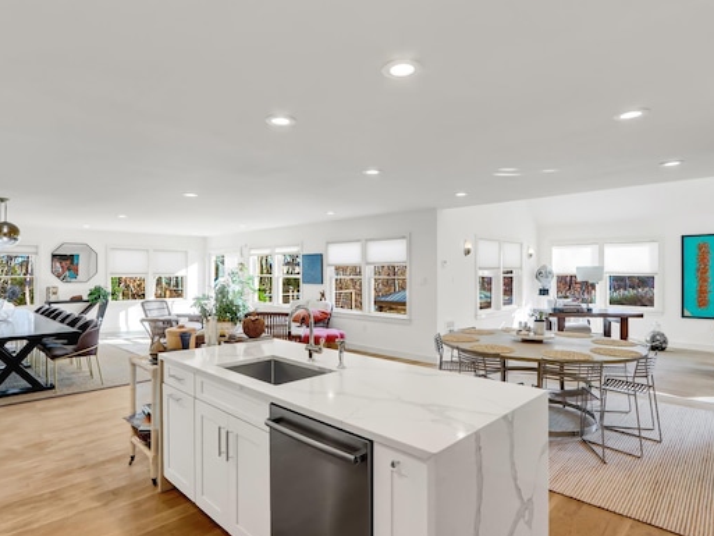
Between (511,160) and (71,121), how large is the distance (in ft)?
10.8

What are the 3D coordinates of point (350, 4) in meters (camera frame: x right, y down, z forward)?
(-0.03, -0.93, 1.51)

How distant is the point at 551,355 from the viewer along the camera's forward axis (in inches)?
136

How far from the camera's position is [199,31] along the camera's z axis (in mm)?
1668

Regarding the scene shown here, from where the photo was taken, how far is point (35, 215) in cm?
711

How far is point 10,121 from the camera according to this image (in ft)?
8.77

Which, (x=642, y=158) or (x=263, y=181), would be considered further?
(x=263, y=181)

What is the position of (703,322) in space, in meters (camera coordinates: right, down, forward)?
(5.92, 0.92, 7.40)

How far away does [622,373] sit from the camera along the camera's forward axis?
404 cm

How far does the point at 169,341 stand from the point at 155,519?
3.69 feet

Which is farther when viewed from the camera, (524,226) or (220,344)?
(524,226)

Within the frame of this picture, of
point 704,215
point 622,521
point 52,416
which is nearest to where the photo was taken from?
point 622,521

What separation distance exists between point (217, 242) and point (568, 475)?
9.76m

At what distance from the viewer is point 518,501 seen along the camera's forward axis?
174cm

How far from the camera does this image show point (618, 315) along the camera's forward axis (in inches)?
265

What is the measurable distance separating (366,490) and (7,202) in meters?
6.75

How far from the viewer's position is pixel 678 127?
281 centimetres

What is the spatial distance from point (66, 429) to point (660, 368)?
7380 millimetres

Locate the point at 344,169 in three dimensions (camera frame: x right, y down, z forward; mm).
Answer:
(-120, -929, 4006)

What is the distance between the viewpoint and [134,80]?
2.10 metres

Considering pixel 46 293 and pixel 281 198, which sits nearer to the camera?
pixel 281 198

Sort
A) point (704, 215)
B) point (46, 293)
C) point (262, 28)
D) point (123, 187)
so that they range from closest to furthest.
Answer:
point (262, 28), point (123, 187), point (704, 215), point (46, 293)

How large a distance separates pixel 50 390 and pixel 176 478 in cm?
343
